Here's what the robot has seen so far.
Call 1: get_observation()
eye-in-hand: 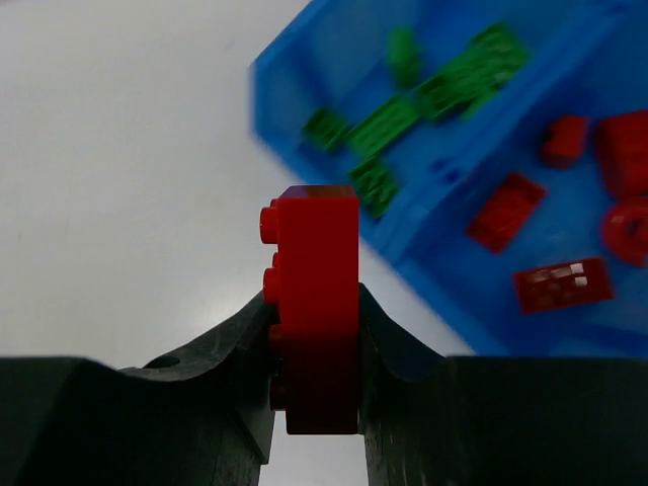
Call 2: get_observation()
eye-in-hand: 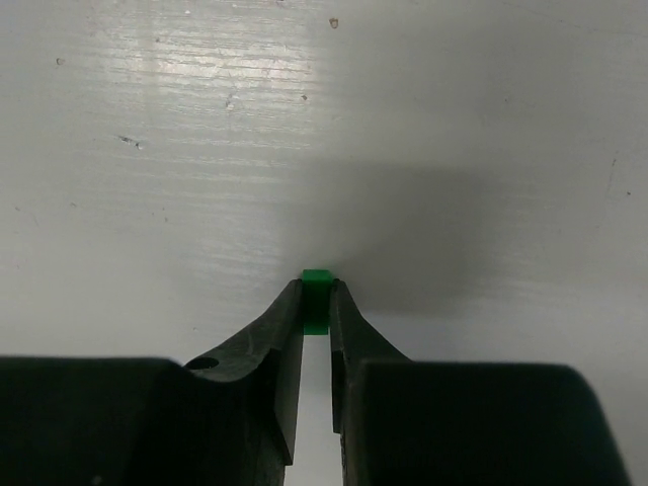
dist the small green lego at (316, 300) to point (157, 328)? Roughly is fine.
69 millimeters.
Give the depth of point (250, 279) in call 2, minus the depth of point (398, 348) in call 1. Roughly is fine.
65 millimeters.
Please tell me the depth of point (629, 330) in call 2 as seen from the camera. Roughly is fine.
149 millimeters.
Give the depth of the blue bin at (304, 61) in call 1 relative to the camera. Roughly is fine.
307 millimeters.
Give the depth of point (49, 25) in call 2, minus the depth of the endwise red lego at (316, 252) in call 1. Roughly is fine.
23 millimeters.
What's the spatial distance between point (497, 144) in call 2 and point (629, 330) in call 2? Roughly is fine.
91 millimeters.
